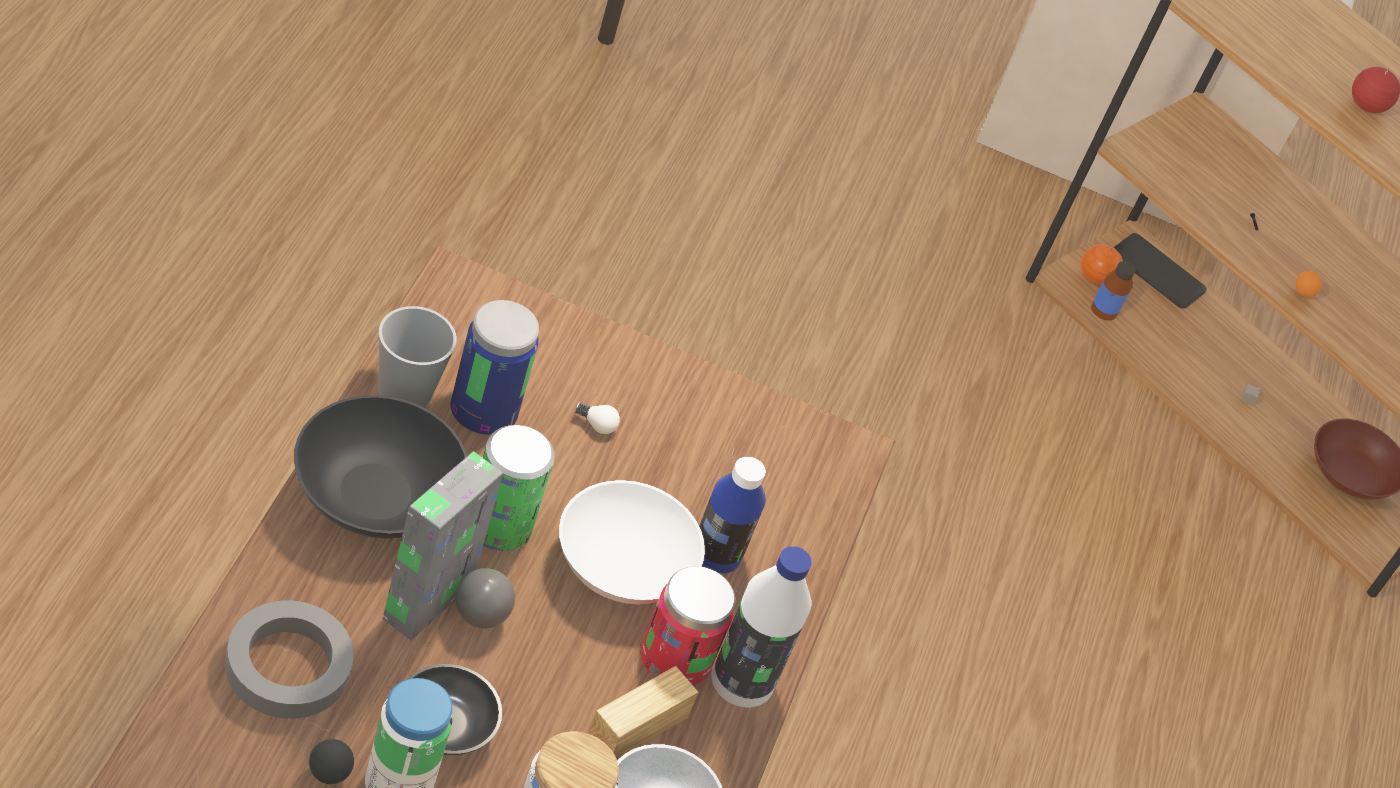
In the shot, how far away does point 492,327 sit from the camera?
2399mm

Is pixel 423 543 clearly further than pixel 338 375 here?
No

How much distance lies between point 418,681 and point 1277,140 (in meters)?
2.34

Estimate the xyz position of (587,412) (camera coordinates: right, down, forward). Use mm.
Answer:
(-116, 19, 2515)

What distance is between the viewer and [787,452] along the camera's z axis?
2.57 metres

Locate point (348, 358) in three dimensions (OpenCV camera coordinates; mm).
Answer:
(-514, -52, 3576)

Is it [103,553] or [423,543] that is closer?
[423,543]

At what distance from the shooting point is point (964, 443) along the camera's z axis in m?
3.76

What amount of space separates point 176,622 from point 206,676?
3.335 feet

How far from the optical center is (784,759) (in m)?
3.30

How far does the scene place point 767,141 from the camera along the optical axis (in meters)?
4.10

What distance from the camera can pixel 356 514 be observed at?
93.63 inches

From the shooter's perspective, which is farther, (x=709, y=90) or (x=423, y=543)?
(x=709, y=90)

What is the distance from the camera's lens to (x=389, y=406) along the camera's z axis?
2.43 metres

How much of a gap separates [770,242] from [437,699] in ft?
6.35

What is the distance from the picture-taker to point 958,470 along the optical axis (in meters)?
3.72

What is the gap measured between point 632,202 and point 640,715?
5.848 ft
